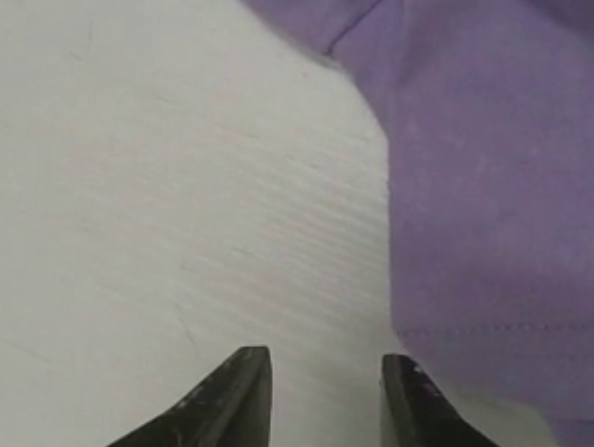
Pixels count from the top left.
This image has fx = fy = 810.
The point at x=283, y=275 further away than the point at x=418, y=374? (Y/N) Y
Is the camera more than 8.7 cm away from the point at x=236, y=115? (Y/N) Y
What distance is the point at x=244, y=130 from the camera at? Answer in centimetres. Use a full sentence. The point at x=244, y=130 sits 18.9 cm from the camera.
